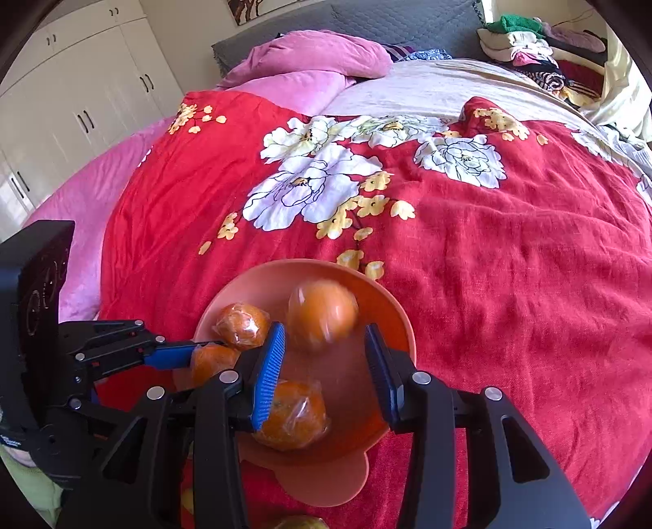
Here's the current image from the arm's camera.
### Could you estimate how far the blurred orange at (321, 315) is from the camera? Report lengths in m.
0.132

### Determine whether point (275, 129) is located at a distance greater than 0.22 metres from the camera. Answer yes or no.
Yes

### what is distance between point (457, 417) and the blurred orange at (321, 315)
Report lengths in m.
0.086

